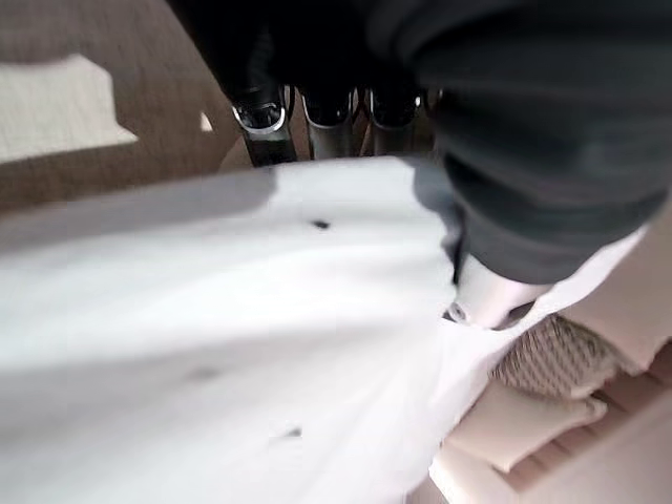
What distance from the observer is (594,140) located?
118 millimetres

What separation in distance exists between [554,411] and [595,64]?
1.068 m

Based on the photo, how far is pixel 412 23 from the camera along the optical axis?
12.9cm

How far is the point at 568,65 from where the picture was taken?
10.6 cm

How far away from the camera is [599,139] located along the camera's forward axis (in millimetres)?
118

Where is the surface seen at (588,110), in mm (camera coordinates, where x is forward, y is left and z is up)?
(112, -84, 55)

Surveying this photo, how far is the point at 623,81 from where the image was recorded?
0.337ft

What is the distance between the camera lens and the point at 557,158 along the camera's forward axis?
0.413 feet

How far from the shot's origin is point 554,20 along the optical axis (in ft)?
0.335

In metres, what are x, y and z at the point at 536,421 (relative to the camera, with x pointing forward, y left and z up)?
(0.927, -0.540, -0.423)

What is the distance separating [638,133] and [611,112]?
16 mm

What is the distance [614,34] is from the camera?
0.317 feet

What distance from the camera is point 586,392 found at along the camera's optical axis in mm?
907

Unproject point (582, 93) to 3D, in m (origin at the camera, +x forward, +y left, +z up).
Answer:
(0.109, -0.079, 0.059)
